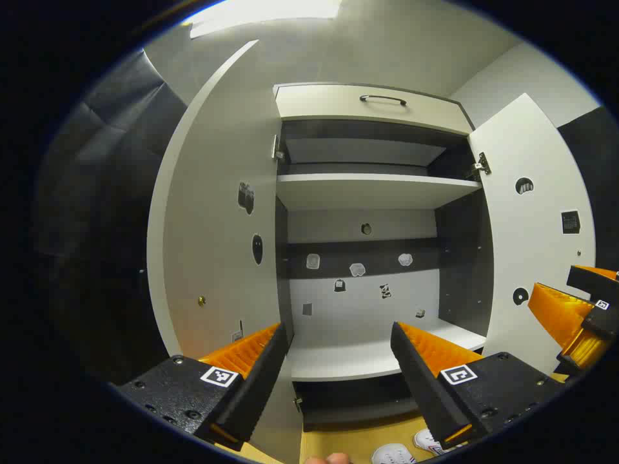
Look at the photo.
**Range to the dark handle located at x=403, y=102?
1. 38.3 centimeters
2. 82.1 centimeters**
1

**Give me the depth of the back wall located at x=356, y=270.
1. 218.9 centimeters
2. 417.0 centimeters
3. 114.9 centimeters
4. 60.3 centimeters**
4

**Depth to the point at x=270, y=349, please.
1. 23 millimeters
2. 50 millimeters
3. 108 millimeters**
3

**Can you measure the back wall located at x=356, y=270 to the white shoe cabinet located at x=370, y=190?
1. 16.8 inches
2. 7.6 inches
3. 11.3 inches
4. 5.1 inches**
3

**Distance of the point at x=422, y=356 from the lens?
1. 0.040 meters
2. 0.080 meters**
2

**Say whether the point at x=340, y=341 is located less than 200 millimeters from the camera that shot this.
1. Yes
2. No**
2

